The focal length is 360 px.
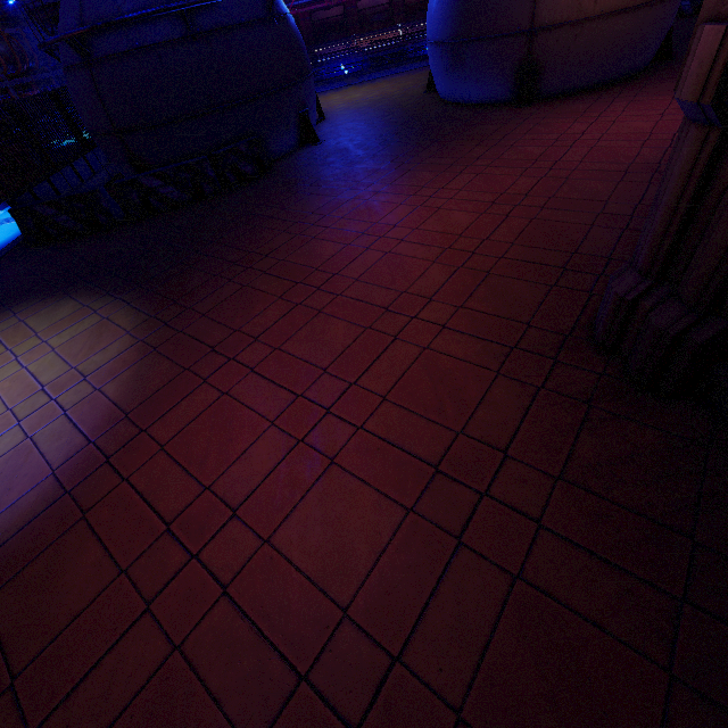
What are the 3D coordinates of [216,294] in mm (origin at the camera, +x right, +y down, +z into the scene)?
(-2512, -1193, 6207)

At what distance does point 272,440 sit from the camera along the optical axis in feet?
12.5

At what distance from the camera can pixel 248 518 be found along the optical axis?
3.24 m

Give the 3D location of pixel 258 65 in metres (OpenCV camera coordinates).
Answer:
(-2.90, -8.24, 10.04)

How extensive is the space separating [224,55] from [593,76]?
1047cm

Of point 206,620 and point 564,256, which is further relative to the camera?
point 564,256

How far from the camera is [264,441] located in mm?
3811

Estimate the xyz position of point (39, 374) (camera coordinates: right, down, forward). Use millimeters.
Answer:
(-4841, 161, 5426)

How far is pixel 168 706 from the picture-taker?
7.90ft

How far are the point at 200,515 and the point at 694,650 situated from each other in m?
3.67

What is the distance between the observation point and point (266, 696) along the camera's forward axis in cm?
236

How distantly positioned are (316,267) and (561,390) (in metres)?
4.26

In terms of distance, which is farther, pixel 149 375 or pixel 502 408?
pixel 149 375

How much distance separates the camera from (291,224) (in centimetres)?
775

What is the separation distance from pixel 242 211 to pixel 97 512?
7.43 metres

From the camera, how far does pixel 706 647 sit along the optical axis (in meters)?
2.16

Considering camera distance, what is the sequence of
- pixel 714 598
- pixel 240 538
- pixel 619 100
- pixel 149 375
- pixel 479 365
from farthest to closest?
1. pixel 619 100
2. pixel 149 375
3. pixel 479 365
4. pixel 240 538
5. pixel 714 598

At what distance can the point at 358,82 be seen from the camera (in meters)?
20.0

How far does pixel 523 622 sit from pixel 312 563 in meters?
1.54

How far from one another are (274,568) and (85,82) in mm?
13324

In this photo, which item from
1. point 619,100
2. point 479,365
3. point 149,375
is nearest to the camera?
point 479,365

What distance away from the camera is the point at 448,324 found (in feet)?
15.1

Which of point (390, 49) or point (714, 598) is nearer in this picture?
point (714, 598)
